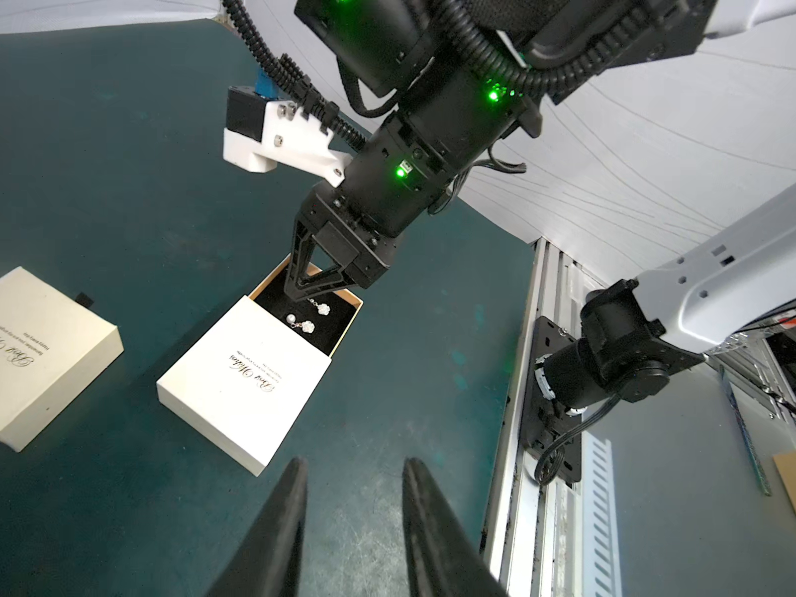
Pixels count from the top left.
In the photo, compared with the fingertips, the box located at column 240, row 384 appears higher.
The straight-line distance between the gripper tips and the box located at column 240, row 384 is 7 in.
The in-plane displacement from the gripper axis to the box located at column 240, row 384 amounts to 3 in to the left and 3 in down.
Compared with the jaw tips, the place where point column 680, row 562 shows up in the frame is lower.
